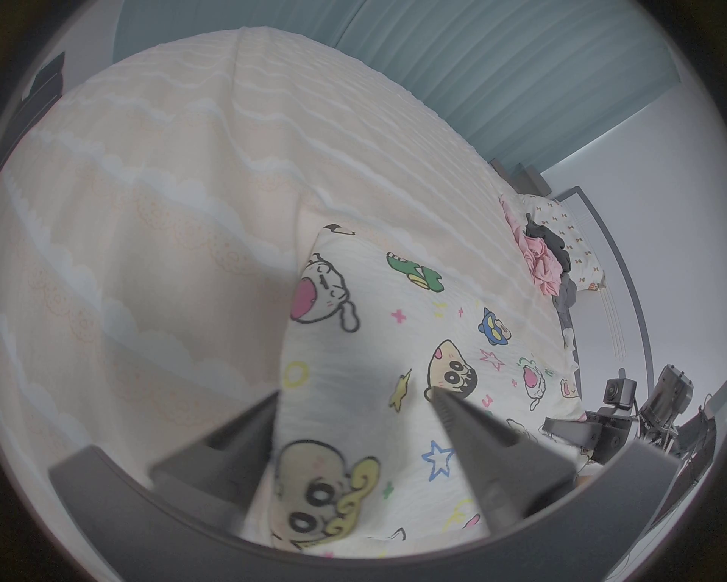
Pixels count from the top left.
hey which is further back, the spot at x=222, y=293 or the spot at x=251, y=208 The spot at x=251, y=208
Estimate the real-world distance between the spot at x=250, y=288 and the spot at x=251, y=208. 0.061 m
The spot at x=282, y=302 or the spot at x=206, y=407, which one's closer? The spot at x=206, y=407
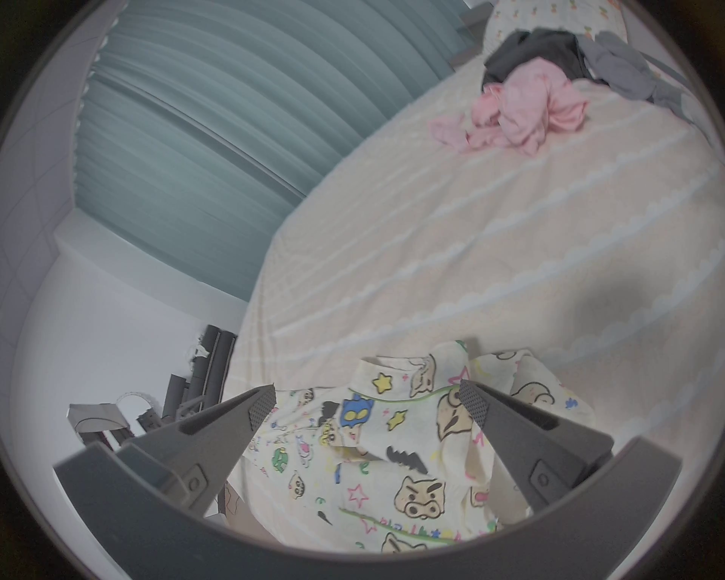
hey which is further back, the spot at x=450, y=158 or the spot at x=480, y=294 The spot at x=450, y=158
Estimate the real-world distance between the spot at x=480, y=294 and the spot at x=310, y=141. 1.348 m
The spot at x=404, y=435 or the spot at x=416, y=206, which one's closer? The spot at x=404, y=435
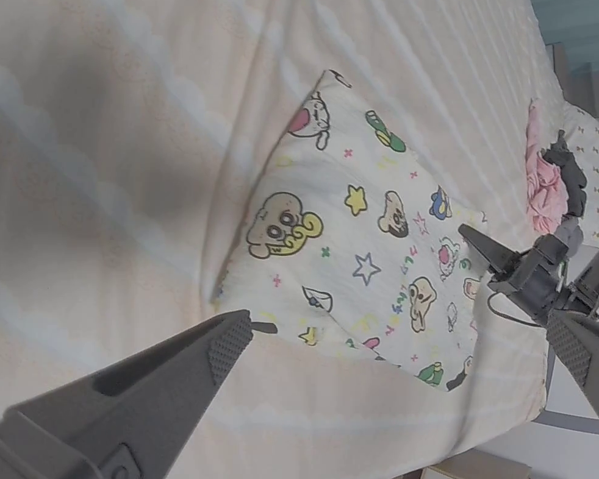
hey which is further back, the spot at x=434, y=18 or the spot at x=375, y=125 The spot at x=434, y=18
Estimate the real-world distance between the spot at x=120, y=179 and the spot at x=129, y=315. 0.074 m
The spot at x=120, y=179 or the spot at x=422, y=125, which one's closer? The spot at x=120, y=179
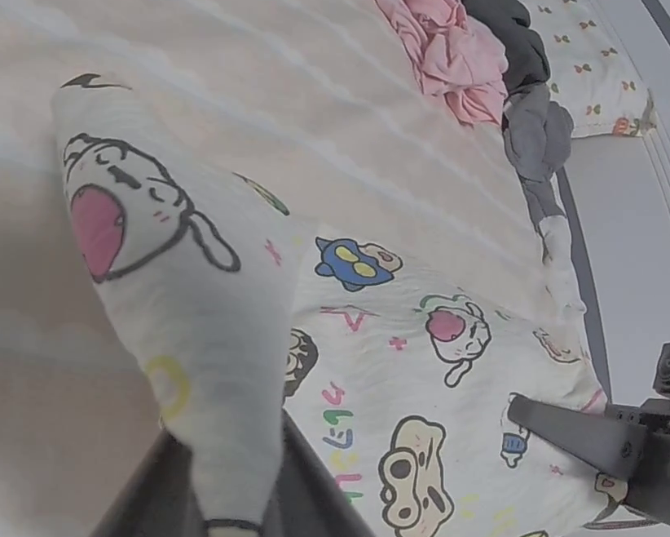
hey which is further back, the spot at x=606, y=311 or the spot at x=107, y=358 The spot at x=606, y=311
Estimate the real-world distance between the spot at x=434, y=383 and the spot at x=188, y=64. 0.214 m
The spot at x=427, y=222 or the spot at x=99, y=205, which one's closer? The spot at x=99, y=205
